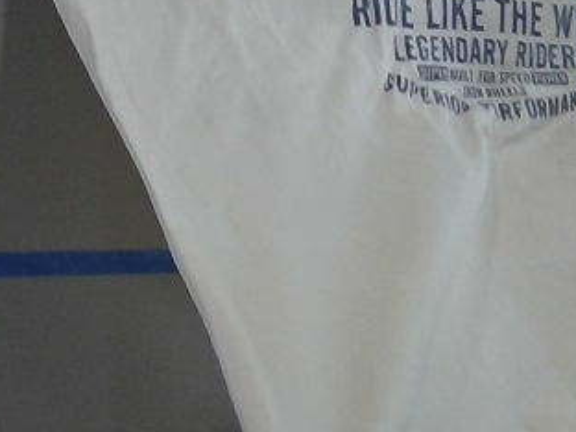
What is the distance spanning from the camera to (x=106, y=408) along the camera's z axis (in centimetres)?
36.6

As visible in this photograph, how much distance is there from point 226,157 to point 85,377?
0.109m

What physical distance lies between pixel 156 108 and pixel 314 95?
2.85 inches

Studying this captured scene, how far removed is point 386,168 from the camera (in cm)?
38.7

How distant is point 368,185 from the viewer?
382 millimetres

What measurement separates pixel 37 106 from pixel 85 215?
0.049 metres

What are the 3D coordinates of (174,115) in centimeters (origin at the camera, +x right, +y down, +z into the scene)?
(-4.7, -4.1, 35.0)

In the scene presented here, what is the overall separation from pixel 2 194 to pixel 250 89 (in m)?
0.110

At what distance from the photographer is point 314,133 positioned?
0.376 meters

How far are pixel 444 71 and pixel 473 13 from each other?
32 millimetres

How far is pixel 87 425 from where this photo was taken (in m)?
0.364

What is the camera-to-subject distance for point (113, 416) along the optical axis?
0.367m

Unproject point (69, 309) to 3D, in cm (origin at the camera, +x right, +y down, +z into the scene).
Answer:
(-9.0, 3.8, 35.6)

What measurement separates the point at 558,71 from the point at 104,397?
0.263m

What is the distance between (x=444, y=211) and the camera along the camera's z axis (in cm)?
38.7

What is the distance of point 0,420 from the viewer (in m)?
0.351

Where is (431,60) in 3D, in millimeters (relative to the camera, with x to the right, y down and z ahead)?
(66, -72, 395)

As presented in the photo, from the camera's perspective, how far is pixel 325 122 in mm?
379
